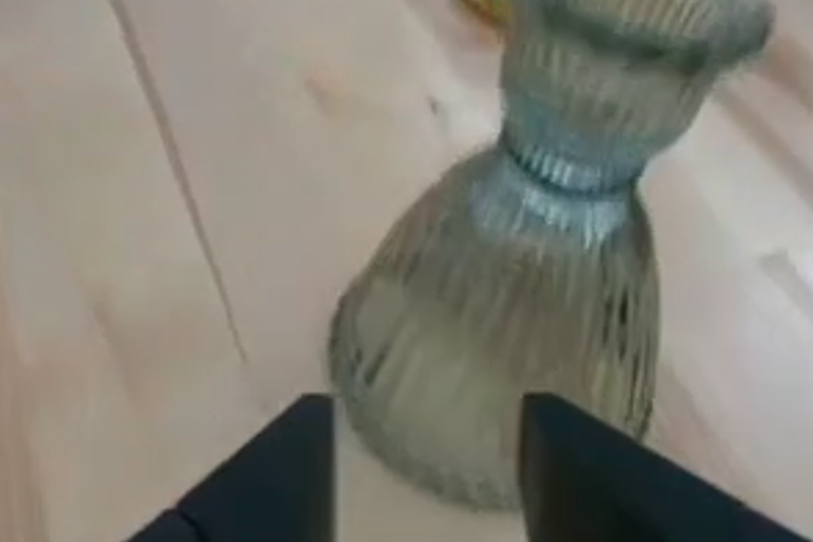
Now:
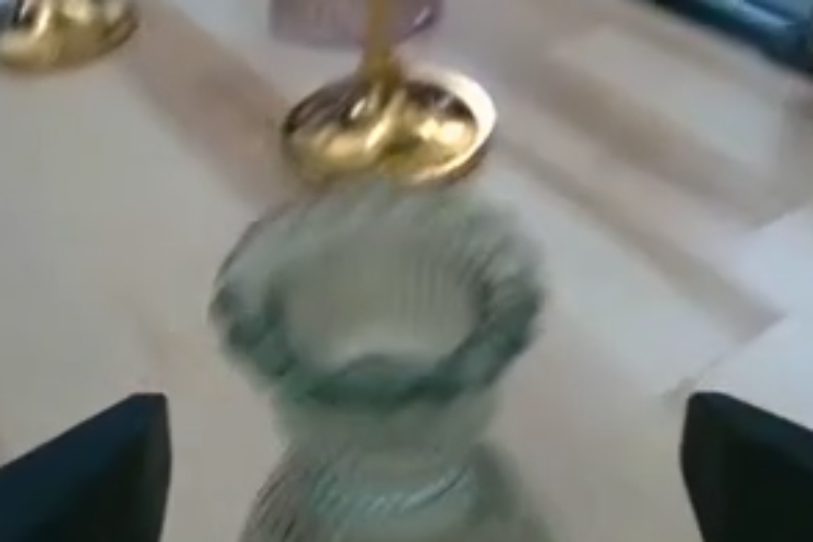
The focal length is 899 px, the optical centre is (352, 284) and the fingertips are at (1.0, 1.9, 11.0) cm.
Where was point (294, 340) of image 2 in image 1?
out of view
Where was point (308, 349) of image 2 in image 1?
[590, 1]
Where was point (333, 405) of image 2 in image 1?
[596, 49]
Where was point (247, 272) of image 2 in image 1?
out of view
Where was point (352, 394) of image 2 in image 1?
[617, 44]
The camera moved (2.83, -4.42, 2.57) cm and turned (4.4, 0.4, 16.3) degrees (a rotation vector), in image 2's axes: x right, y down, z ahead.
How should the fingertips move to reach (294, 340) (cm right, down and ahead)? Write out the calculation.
Match in image 1: out of view, so can't triangulate
Depth by eye ≈ 10.0 cm
Right of the camera = (x - centre x) × depth / focal length = (294 - 352) × 10.0 / 899 = -0.6 cm
Down from the camera = (y - centre y) × depth / focal length = (340 - 284) × 10.0 / 899 = 0.6 cm
Offset = (right, down, depth) - fingertips = (-0.6, 0.6, 10.0) - (1.0, 1.9, 11.0) = (-1.6, -1.3, -1.0) cm
Between the fingers? maybe
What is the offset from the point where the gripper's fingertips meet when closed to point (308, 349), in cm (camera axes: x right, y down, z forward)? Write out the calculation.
Match in image 1: (590, 1)
Lens distortion: small
Corrected for the turn = (590, 1) rotated by (-4.4, -0.4, -16.3) degrees = (501, 22)
Shift in y = 22 - 349 = -327 px
Pixels from centre = 22 - 284 = -262 px
Depth = (focal length × move down - pixels from centre × move ahead) / shift = (899 × (-4.42) - (-262) × 2.57) / (-327) = (-3973.58 - (-673.34)) / (-327) = -3300.24 / (-327) = 10.1 cm
Right of the camera = (x - centre x) × depth / focal length = (308 - 352) × 10.1 / 899 = -0.5 cm
Down from the camera = (y - centre y) × depth / focal length = (349 - 284) × 10.1 / 899 = 0.7 cm
Offset = (right, down, depth) - fingertips = (-0.5, 0.7, 10.1) - (1.0, 1.9, 11.0) = (-1.5, -1.2, -0.9) cm
Between the fingers? maybe
